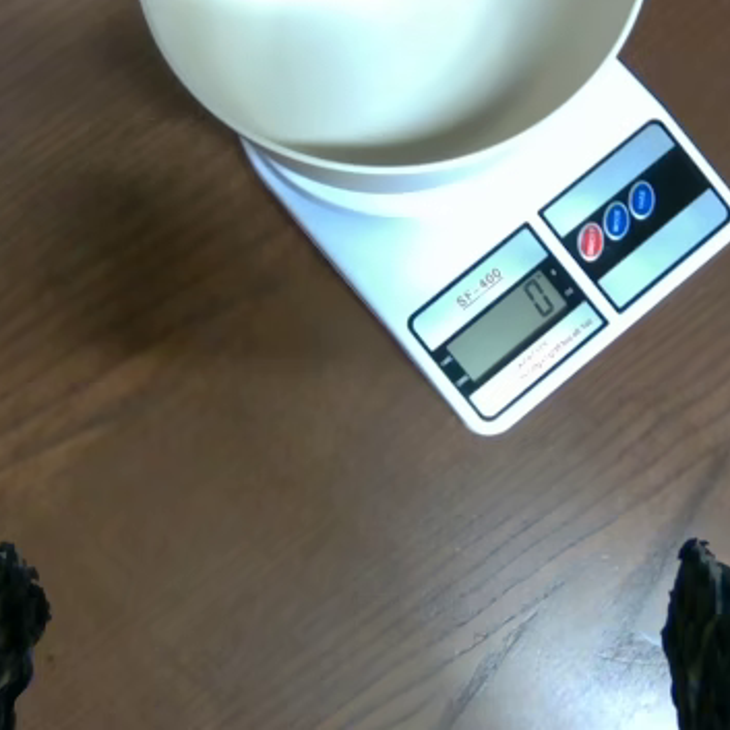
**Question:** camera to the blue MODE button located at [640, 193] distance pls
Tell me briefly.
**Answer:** Its depth is about 11.4 in.

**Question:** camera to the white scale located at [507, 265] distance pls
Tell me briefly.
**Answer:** Its depth is about 11.3 in.

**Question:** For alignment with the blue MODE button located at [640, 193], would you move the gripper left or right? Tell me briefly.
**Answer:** Confirmed: right.

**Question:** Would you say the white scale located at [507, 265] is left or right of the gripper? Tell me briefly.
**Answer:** Right, as far as I can tell.

